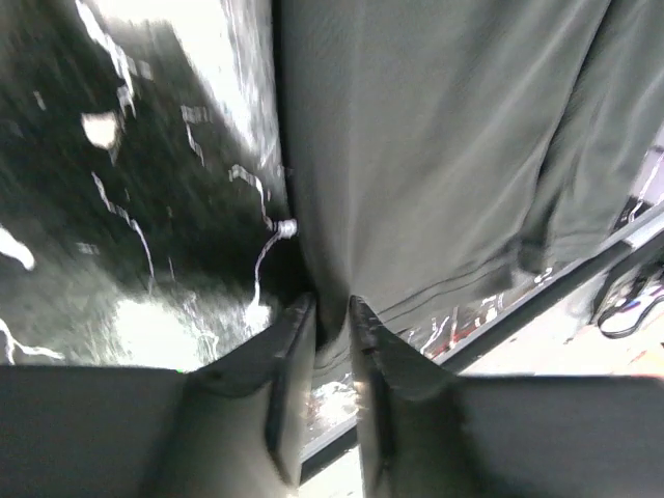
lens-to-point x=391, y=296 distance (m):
0.181
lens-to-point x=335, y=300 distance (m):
0.151
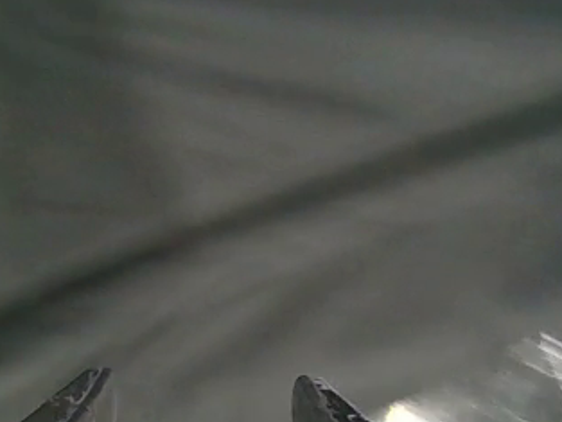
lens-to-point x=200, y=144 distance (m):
0.189
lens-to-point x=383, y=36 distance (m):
0.195
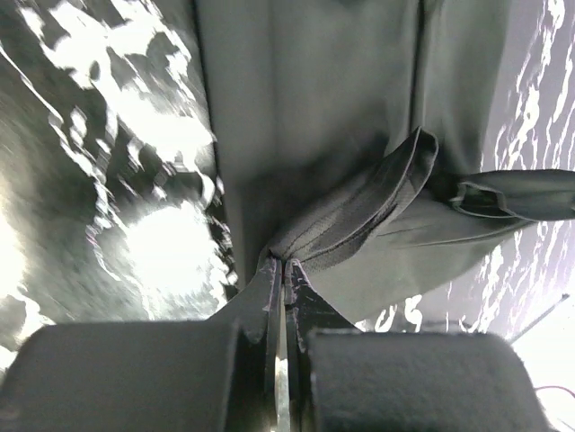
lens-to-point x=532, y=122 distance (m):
0.326
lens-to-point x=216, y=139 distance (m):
0.171
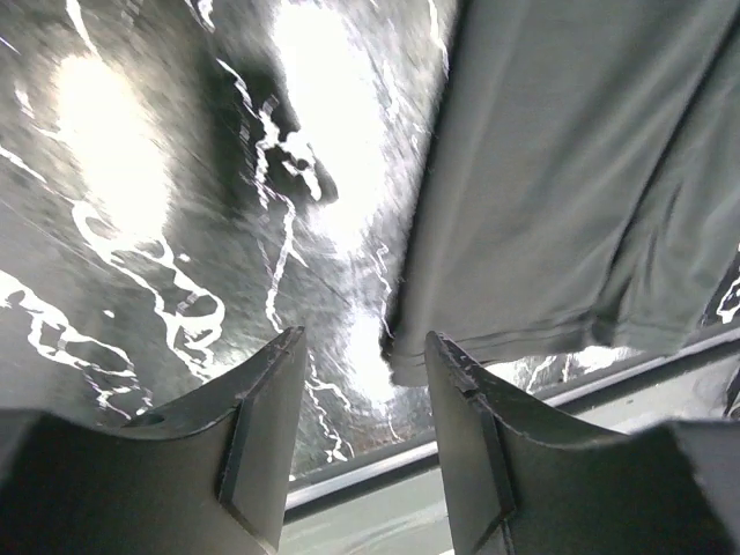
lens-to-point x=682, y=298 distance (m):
0.300
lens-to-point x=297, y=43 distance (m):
0.155
